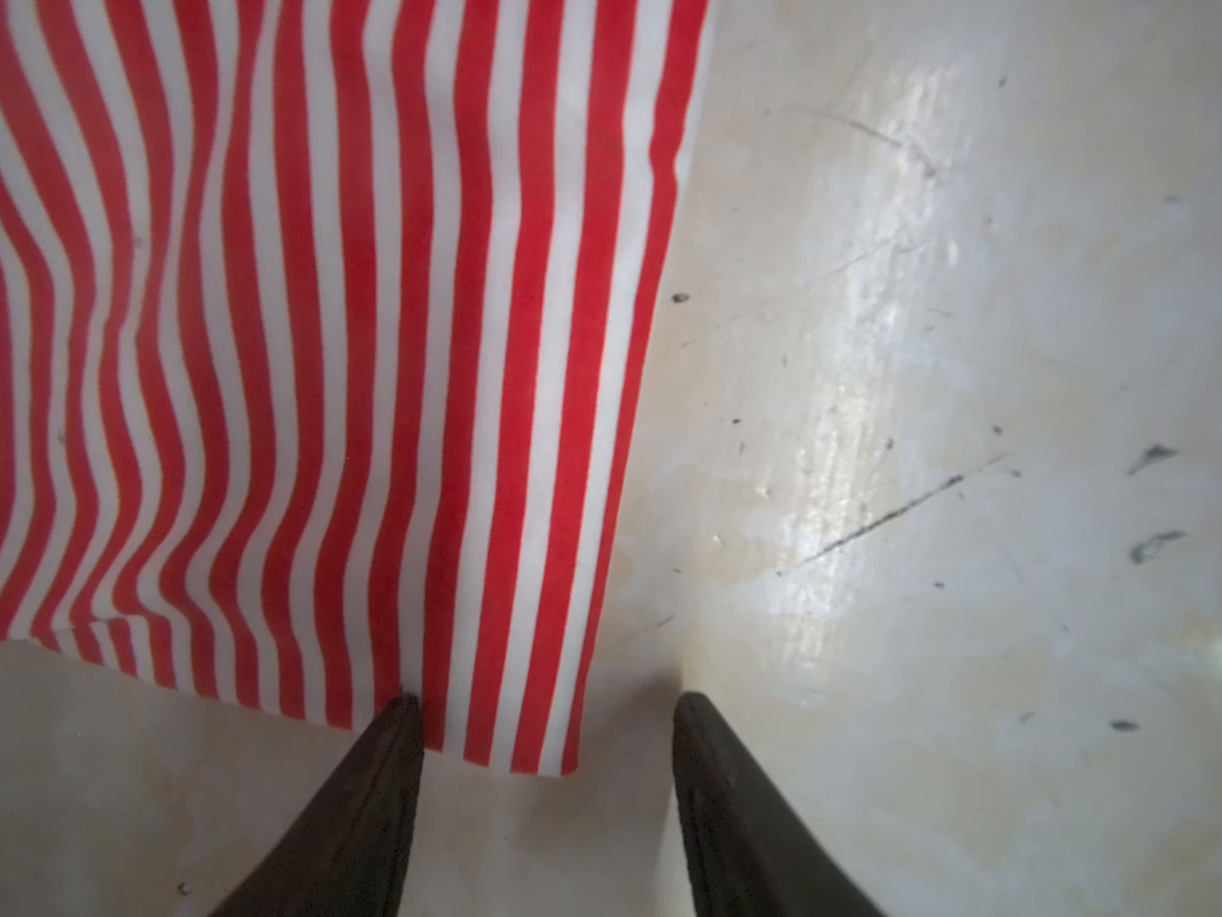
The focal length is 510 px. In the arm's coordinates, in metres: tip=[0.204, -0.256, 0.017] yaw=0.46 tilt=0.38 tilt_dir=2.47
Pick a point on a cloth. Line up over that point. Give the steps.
Cloth: pixel (230, 275)
Where the gripper would land: (540, 713)
Gap right in the picture: about -0.056 m
Gap up in the picture: about 0.079 m
Picture right, in the arm's axes = (cos(yaw), sin(yaw)) = (cos(0.46), sin(0.46)) = (0.896, 0.444)
Picture up, in the arm's axes = (-sin(yaw), cos(yaw)) = (-0.444, 0.896)
Move = gap right * picture right + gap up * picture up = -0.056 * (0.896, 0.444) + 0.079 * (-0.444, 0.896) = (-0.085, 0.046) m
Target = tip + move = (0.204, -0.256) + (-0.085, 0.046) = (0.119, -0.210) m
Distance to move = sqrt((-0.085)^2 + 0.046^2) = 0.097 m
Lined up to begin with (within 0.02 m)? 0.097 >= 0.02, so no
